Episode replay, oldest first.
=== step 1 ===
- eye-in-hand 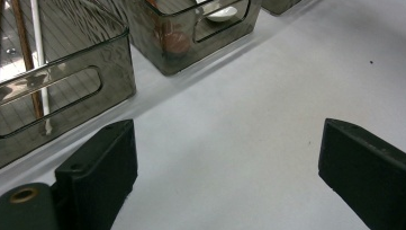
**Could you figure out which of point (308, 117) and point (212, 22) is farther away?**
Point (212, 22) is the farther one.

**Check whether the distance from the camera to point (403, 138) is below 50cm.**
Yes

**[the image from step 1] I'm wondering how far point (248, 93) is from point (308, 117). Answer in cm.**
7.0cm or so.

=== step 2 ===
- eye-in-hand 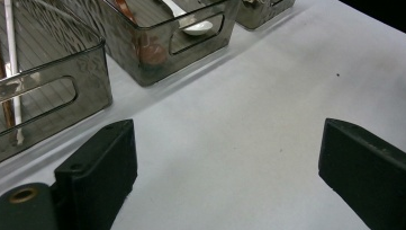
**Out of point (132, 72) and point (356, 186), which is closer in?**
That would be point (356, 186).

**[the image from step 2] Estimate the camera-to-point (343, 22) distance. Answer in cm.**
I'd estimate 45.5cm.

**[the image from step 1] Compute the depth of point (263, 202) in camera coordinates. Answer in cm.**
Close to 20.4cm.

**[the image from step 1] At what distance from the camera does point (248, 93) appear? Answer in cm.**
Close to 27.0cm.

